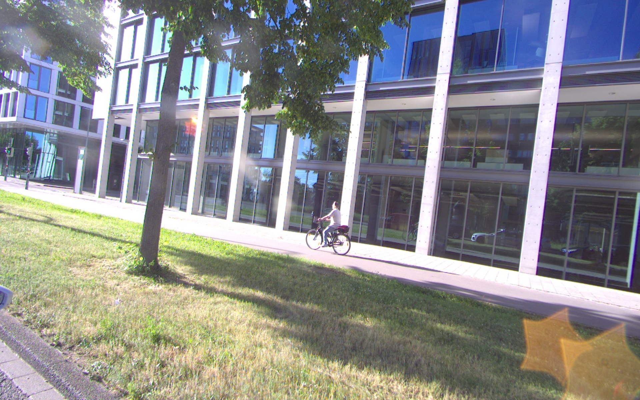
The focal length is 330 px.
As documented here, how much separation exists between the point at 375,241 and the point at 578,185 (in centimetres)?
944

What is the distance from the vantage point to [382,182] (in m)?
17.0

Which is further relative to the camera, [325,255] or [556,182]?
[556,182]

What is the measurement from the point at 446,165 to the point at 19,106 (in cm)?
4735

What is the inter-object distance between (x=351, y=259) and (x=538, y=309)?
16.8 feet

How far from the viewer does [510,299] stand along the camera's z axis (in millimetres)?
7523

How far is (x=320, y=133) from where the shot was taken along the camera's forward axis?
6088 mm

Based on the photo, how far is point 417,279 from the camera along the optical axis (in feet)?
28.0

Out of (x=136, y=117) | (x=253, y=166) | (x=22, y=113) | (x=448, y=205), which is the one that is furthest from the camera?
(x=22, y=113)

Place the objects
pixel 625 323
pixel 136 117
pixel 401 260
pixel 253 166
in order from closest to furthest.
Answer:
pixel 625 323, pixel 401 260, pixel 253 166, pixel 136 117

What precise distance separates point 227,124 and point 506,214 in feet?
64.2

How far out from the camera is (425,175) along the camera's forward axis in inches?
537

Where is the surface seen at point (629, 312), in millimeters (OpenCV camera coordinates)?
(7166, 2326, 7655)

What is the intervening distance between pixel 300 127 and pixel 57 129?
156 feet

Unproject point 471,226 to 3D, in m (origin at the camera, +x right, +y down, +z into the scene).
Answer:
(6.63, 0.75, 14.55)

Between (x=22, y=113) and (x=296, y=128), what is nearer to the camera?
(x=296, y=128)

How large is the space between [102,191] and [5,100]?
2730 cm

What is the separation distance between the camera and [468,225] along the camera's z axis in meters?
14.6

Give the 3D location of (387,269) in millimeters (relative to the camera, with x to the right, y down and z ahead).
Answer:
(1914, 1677, 9519)

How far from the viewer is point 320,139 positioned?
705 cm

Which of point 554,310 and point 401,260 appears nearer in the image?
point 554,310

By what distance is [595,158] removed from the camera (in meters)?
21.3

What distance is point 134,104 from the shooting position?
83.2ft
